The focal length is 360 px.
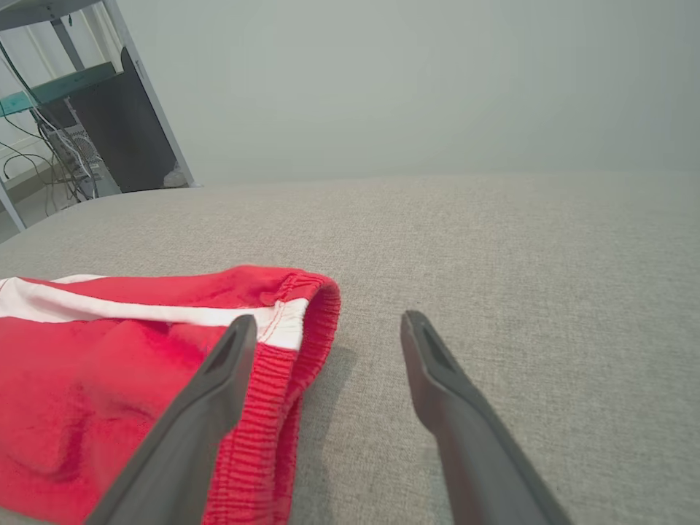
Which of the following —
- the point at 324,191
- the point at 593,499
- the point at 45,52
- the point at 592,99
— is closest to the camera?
the point at 593,499

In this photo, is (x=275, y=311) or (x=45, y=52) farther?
(x=45, y=52)

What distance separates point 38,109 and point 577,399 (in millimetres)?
1453

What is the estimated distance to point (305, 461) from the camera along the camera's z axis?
5.69 inches

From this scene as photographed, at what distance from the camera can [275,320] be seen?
0.139 m

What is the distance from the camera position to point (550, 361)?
16.4 cm

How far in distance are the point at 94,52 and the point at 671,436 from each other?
2.373 m

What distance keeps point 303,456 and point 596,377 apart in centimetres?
13.0

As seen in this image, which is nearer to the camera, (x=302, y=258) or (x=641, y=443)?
(x=641, y=443)

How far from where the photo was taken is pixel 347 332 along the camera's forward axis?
197 mm

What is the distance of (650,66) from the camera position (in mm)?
500

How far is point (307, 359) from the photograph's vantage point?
16.0 cm

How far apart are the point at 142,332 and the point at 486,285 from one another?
0.188 meters

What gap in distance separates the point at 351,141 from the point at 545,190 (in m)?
0.433

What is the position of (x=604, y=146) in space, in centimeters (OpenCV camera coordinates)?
(38.1, -17.4, 57.0)

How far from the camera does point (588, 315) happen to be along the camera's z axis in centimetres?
18.3

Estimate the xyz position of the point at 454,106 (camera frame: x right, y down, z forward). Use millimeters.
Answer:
(163, -244, 595)

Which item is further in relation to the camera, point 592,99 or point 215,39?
point 215,39

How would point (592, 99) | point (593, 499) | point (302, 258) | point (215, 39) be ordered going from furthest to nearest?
point (215, 39) → point (592, 99) → point (302, 258) → point (593, 499)

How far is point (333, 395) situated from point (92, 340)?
0.440 feet

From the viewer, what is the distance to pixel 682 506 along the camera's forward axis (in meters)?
0.114

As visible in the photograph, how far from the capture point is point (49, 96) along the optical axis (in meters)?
1.012

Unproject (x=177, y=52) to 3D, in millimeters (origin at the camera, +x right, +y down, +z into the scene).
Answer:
(-317, -387, 660)
